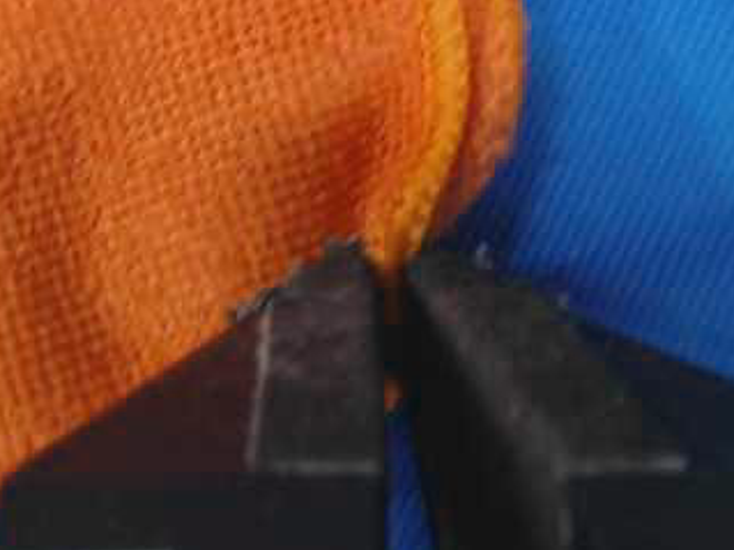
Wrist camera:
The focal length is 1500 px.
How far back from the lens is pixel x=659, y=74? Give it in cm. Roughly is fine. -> 15 cm
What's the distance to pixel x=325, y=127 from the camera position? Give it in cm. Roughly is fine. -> 16 cm
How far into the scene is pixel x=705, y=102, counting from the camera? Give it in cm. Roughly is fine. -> 15 cm
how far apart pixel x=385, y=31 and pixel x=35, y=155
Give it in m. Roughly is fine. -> 0.04 m
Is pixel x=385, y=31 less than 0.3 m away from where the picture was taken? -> yes
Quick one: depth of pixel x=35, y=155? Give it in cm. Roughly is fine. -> 16 cm
